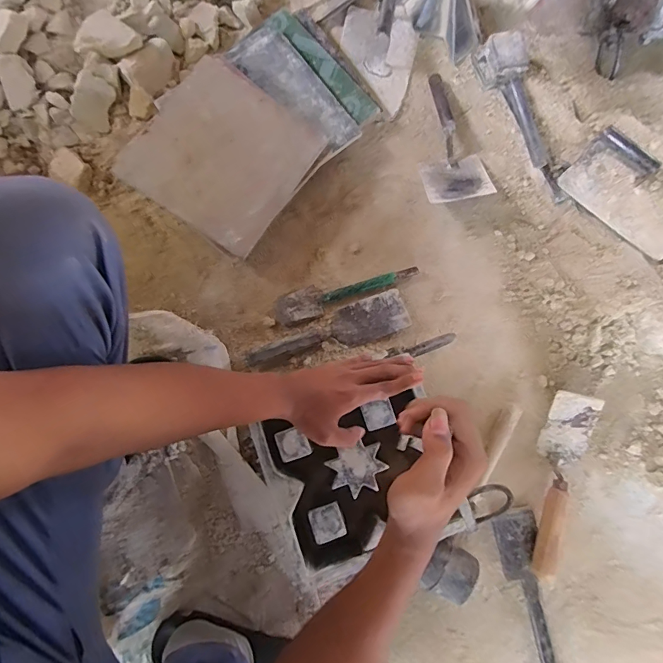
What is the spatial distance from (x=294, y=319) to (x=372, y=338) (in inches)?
5.26

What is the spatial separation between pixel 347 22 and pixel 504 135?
1.216 feet

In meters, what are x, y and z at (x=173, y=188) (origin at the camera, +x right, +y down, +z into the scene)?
(-0.246, -0.223, 0.653)

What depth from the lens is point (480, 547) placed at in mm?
629

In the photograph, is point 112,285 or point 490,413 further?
point 490,413

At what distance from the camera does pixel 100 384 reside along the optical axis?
29.3 centimetres

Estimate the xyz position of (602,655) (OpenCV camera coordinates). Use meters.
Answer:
(0.392, 0.468, 0.605)

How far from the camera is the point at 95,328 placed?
33.3cm

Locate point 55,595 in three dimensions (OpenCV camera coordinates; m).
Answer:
(-0.254, 0.243, 0.386)

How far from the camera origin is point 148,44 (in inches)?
28.82

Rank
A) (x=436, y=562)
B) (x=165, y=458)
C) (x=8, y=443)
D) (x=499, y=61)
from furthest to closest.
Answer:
(x=499, y=61)
(x=165, y=458)
(x=436, y=562)
(x=8, y=443)

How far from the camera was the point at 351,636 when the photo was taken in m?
0.318

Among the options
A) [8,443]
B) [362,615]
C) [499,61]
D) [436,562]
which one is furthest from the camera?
[499,61]

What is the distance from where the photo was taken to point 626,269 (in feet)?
2.160

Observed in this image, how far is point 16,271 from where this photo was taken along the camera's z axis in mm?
279

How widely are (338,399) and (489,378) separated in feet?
1.015

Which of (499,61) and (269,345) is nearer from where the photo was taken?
(269,345)

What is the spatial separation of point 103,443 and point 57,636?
0.234 m

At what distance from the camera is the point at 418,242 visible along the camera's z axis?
2.406 ft

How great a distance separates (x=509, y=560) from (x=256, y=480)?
0.393 meters

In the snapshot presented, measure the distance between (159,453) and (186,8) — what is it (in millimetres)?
785

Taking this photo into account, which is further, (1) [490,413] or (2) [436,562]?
(1) [490,413]

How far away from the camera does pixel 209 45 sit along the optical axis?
774mm
